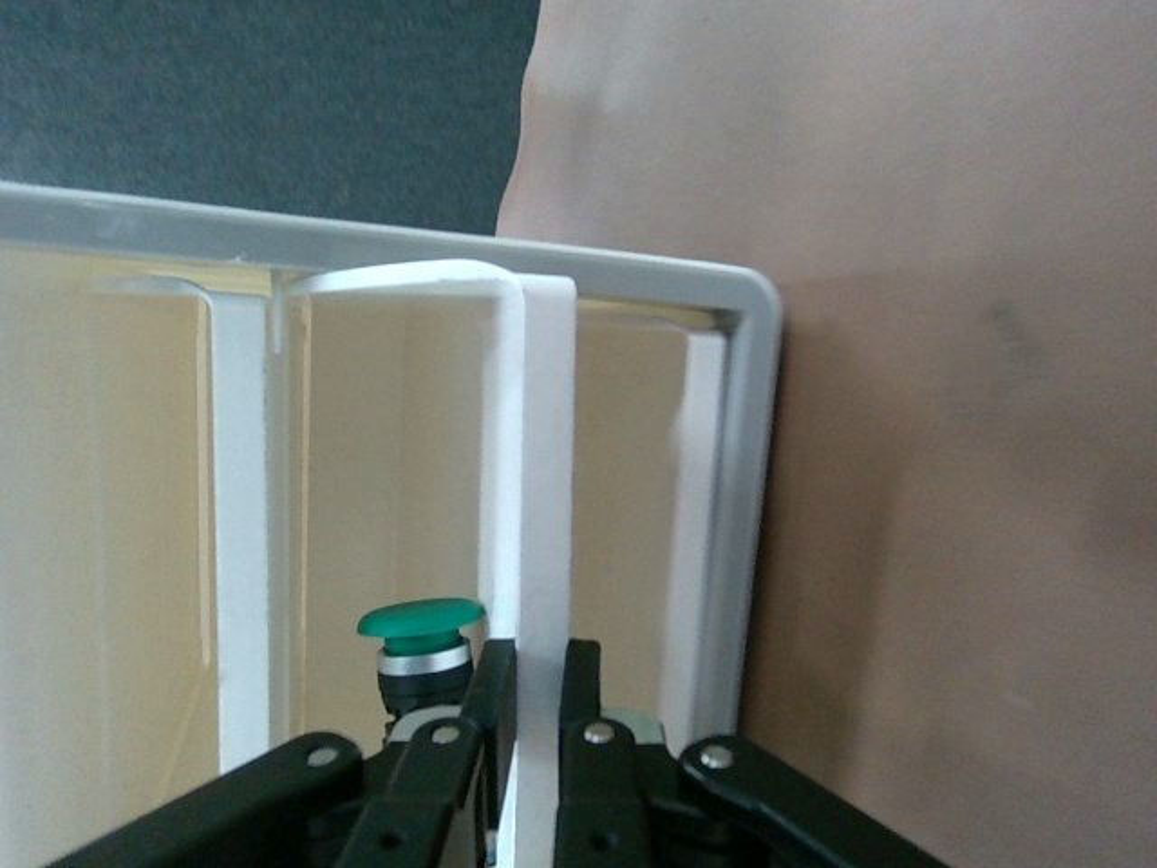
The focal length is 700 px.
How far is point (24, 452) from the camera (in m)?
0.21
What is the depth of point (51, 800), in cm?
23.6
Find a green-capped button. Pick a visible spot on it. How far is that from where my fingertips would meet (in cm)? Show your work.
Where the fingertips would meet: at (540, 706), depth ≈ 16.4 cm
Green-capped button: at (411, 628), depth ≈ 16.1 cm
Forward = object depth − fingertip depth = 16.1 − 16.4 = -0.3 cm
Right of the fingertips ≈ -2.9 cm
Down from the fingertips ≈ -1.9 cm
Total distance = √(forward² + right² + down²) = √((-0.3)² + (-2.9)² + (-1.9)²) = 3.5 cm
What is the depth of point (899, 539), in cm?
17.7
